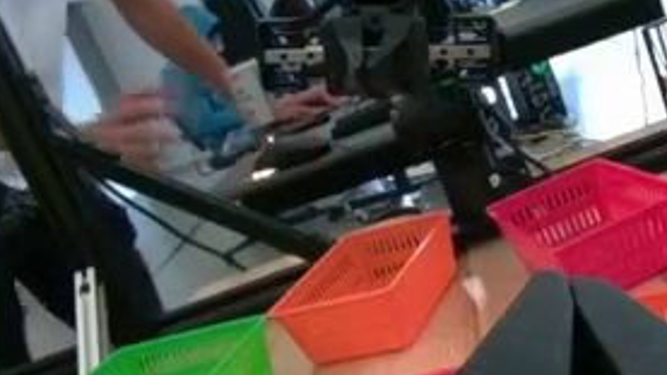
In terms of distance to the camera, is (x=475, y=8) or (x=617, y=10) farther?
(x=617, y=10)

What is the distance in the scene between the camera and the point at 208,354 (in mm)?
664

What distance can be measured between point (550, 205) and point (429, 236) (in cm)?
10.8

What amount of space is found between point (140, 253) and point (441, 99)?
1.200 feet

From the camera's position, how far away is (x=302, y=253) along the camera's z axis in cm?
78.4

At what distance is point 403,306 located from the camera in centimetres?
60.0

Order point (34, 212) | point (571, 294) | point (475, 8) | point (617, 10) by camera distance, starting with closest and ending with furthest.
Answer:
point (571, 294), point (475, 8), point (34, 212), point (617, 10)

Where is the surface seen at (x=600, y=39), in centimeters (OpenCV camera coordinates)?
(39.3, -21.9, 109.4)

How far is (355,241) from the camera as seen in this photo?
2.448ft

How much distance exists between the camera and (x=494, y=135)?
0.765m

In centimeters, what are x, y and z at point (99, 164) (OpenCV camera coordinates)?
(-20.7, -2.2, 76.9)

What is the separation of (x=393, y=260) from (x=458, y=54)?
229mm

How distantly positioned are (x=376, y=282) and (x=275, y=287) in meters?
0.148

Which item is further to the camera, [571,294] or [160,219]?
[160,219]

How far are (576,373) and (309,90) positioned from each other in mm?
570

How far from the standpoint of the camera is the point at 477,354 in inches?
3.04

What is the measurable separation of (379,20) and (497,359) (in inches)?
20.20

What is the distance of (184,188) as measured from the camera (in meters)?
0.780

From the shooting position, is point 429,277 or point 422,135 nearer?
point 429,277

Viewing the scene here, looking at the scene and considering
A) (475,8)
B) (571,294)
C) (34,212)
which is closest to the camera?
(571,294)

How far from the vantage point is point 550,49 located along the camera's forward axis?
1097 millimetres

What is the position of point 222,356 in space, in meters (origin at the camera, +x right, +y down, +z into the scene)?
(-0.076, 0.123, 0.597)

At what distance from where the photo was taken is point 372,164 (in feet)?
3.848
